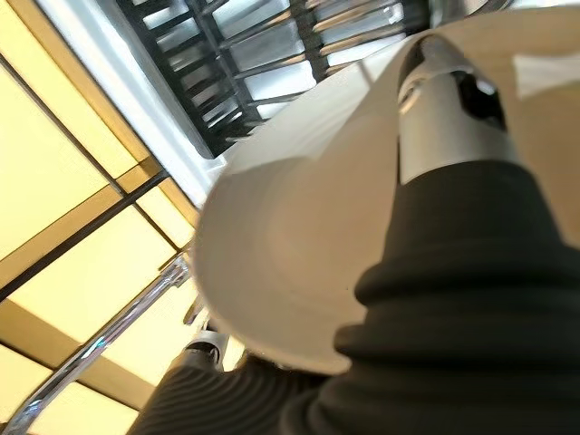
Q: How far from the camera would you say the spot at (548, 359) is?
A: 37 millimeters
